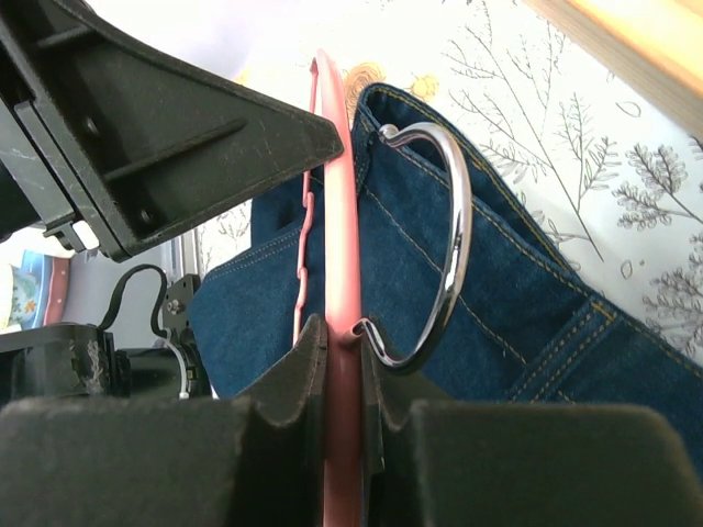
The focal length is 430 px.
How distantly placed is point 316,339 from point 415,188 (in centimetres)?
10.7

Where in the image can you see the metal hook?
(458, 242)

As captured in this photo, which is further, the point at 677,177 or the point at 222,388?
the point at 222,388

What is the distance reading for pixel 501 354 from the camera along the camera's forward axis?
0.17 meters

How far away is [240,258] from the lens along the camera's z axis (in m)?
0.30

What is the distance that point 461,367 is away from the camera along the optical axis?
0.19 meters

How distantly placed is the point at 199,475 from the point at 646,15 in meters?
0.17

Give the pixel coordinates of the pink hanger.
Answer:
(339, 221)

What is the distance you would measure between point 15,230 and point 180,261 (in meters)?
0.30

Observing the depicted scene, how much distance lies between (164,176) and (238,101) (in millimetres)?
34

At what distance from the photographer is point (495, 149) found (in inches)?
8.73

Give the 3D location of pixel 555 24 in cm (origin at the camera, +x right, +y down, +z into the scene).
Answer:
(9.7, -11.7, 20.4)

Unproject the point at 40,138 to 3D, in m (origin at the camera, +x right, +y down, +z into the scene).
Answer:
(-0.085, -0.035, 0.116)

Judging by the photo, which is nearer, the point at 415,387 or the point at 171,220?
the point at 415,387

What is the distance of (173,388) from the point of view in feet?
1.25

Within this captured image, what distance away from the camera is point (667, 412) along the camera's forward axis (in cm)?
14.5

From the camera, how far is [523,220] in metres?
0.20

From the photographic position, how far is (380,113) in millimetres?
226

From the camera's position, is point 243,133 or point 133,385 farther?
point 133,385
